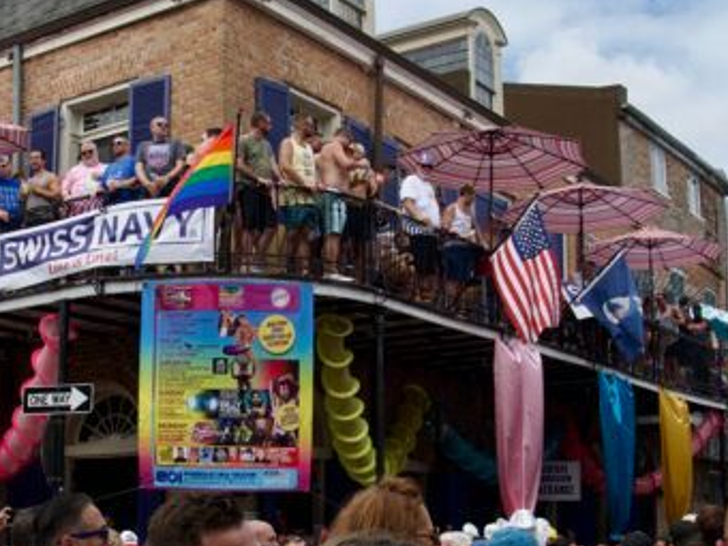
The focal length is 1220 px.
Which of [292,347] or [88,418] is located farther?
[88,418]

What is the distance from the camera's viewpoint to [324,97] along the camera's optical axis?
613 inches

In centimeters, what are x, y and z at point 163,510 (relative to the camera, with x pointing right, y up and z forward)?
(-47, -55, 279)

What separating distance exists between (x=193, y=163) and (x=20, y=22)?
7.27 m

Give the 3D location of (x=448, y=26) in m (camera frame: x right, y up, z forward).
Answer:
(1.38, 4.12, 21.23)

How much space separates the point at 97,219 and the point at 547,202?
7.11m

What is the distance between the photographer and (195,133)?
14.2 metres

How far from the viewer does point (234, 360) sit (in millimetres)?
11570

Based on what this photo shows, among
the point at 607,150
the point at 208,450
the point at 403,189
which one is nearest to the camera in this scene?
the point at 208,450

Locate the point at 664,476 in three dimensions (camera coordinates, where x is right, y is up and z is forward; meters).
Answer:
(4.21, -2.88, 17.62)

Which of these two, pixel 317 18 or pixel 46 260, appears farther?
pixel 317 18

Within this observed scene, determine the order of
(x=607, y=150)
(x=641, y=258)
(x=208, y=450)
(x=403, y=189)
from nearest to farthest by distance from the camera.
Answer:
(x=208, y=450)
(x=403, y=189)
(x=641, y=258)
(x=607, y=150)

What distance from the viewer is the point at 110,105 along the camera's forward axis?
50.2 ft

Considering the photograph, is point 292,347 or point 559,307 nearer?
point 292,347

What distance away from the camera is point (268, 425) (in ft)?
37.7

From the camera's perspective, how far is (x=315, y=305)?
1259 centimetres

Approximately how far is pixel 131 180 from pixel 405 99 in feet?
19.8

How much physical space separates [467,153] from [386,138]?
2.35 metres

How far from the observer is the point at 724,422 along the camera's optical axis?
19.7m

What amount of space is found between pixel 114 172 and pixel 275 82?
2771mm

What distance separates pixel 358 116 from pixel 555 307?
383 cm

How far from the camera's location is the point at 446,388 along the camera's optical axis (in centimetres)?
1701

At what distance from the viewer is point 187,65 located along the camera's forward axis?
14.3 metres
